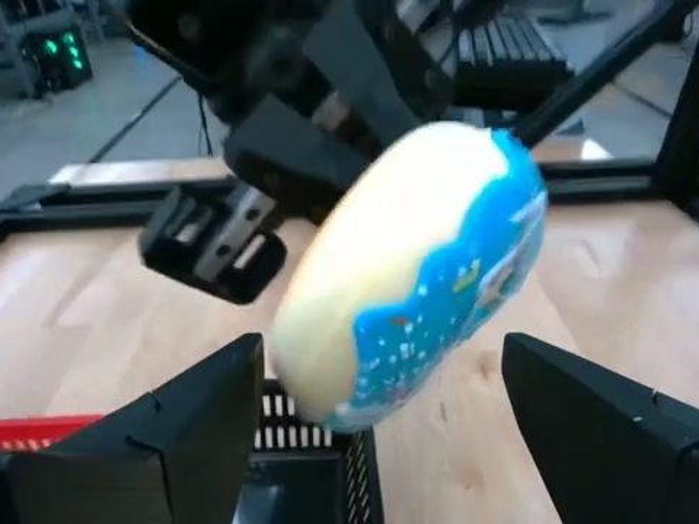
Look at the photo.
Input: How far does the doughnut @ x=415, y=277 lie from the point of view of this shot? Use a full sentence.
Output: By my estimate, the doughnut @ x=415, y=277 is 7.8 cm from the camera.
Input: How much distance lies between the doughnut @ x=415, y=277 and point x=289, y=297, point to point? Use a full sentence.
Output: The direct distance between the doughnut @ x=415, y=277 and point x=289, y=297 works out to 2.4 cm.
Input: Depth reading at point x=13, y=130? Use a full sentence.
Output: Point x=13, y=130 lies at roughly 332.8 cm from the camera.
